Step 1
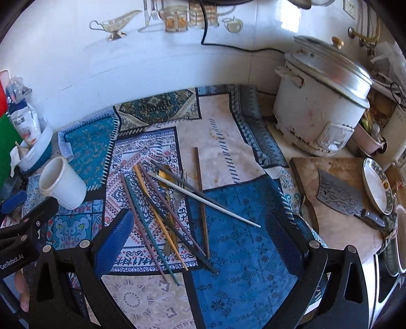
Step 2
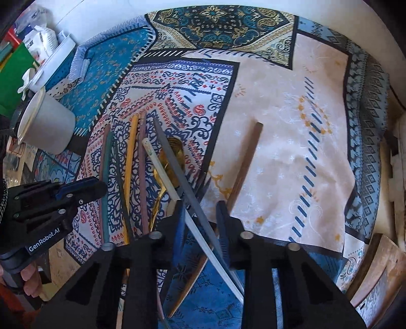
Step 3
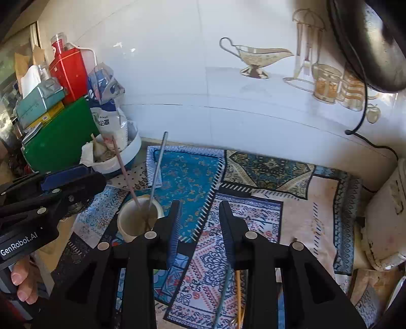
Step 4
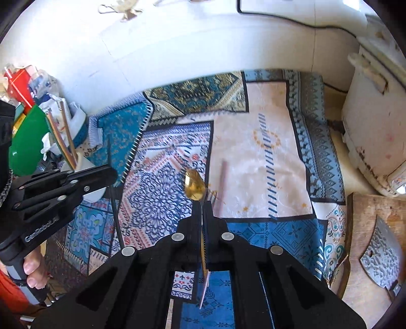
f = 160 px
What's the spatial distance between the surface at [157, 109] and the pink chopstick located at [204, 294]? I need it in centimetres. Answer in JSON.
{"result_cm": 41.4}
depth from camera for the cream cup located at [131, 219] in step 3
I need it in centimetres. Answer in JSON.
{"result_cm": 27.9}
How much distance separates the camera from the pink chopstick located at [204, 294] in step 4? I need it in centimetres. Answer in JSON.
{"result_cm": 16.7}
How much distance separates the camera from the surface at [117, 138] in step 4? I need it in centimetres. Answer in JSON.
{"result_cm": 37.8}
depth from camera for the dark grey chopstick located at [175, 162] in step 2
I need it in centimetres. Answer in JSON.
{"result_cm": 13.4}
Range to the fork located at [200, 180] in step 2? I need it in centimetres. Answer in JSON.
{"result_cm": 14.1}
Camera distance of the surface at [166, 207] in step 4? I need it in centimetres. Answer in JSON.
{"result_cm": 24.8}
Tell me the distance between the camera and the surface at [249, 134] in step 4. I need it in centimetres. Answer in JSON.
{"result_cm": 26.6}
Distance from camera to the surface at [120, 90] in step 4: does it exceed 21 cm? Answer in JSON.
{"result": true}
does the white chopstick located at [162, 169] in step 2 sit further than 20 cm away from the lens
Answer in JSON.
{"result": false}
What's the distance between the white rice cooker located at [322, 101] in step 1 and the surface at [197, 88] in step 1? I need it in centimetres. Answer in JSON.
{"result_cm": 31.5}
